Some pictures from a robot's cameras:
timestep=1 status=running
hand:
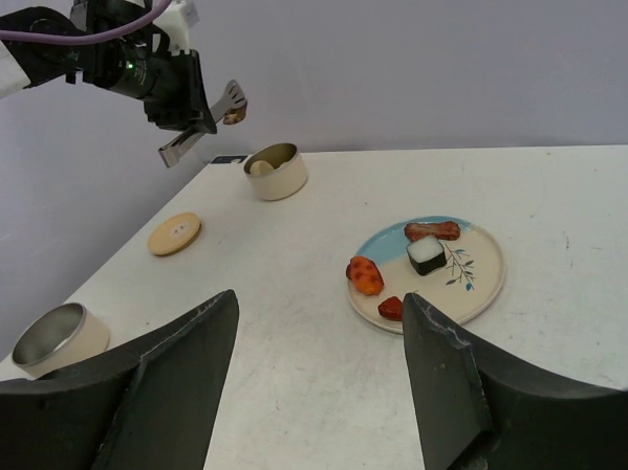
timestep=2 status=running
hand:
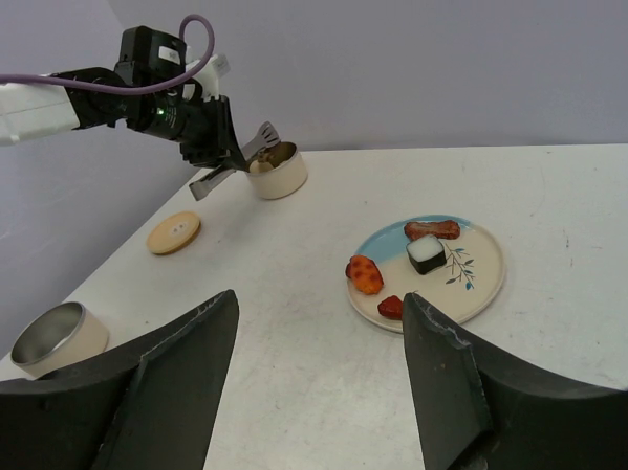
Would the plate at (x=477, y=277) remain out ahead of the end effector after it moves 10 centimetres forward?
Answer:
yes
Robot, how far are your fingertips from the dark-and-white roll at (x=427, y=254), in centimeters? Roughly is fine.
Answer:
Close to 40 centimetres.
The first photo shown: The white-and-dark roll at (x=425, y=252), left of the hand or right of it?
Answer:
I'm going with right.
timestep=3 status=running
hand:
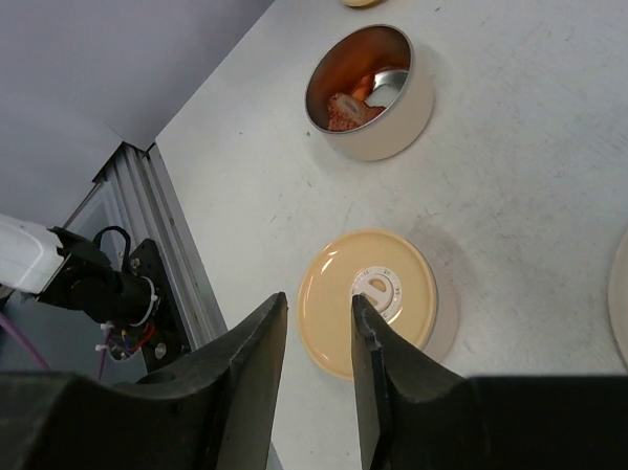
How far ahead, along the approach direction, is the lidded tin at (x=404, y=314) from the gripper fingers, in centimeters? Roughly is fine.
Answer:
It's 7 centimetres.
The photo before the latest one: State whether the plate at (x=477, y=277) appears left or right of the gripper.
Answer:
For the plate at (x=477, y=277), it's right.
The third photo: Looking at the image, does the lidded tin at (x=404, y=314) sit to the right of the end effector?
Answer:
yes
